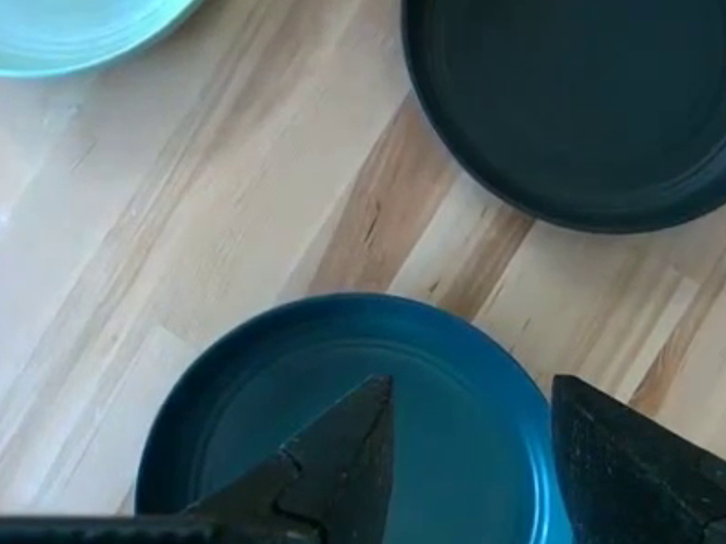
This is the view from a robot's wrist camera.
range to pixel (408,166): 29.9 centimeters
direct distance pixel (651,11)–pixel (296,13): 17.7 centimeters
pixel (456,419)–pixel (335,487) distance: 22.7 centimeters
spatial distance pixel (526,388) to pixel (158,215): 19.8 centimeters
closest to lens, pixel (158,215) or pixel (335,487): Pixel (335,487)
which farther pixel (296,13) or pixel (526,388): Pixel (296,13)
pixel (456,419) depth value: 28.0 centimeters
pixel (651,11) z distance from camera: 28.7 centimeters
